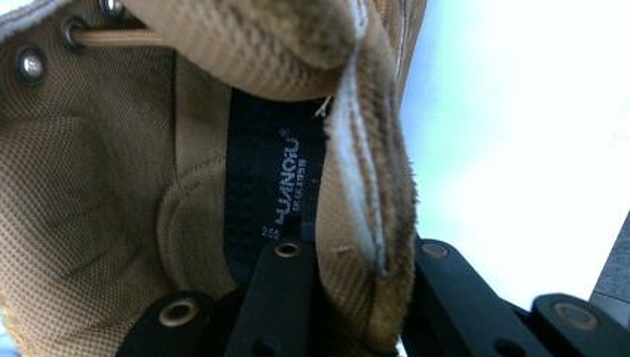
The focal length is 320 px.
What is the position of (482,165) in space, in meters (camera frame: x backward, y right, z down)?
(-0.186, 0.097, -0.007)

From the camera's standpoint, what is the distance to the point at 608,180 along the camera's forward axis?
173 mm

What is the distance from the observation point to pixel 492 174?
18.5 cm

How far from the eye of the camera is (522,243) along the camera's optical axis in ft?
0.625

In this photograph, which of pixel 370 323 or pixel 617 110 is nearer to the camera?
pixel 370 323

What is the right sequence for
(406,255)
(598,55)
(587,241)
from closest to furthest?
(406,255) → (598,55) → (587,241)

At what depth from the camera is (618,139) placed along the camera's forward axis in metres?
0.168

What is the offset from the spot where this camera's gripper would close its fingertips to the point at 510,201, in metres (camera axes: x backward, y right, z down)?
(-0.074, 0.105, 0.007)

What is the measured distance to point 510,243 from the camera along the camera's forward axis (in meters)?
0.192

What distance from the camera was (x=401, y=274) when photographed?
6.6 centimetres

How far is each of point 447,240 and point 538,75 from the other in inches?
4.10

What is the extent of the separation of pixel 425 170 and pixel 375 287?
140 millimetres

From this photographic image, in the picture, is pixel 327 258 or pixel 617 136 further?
pixel 617 136

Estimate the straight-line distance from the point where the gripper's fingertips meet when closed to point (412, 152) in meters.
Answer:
0.097

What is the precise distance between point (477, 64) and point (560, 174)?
7.7cm

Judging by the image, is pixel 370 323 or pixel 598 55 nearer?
pixel 370 323

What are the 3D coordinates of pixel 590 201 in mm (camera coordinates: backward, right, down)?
(-177, 153, 13)

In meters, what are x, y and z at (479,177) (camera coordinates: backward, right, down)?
(-0.187, 0.096, 0.000)

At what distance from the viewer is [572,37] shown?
0.162 meters

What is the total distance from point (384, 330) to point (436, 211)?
0.470ft

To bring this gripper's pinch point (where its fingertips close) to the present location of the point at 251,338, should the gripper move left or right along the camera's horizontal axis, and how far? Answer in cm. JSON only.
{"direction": "left", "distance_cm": 1.9}

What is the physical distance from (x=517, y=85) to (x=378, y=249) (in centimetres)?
15.8

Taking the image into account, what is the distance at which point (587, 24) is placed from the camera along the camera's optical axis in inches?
6.26

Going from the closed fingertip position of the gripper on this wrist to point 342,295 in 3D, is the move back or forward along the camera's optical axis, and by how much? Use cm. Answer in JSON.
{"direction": "back", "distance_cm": 4.4}

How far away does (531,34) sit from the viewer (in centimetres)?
16.5

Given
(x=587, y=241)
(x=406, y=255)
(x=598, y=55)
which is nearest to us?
(x=406, y=255)

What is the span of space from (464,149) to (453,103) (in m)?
0.027
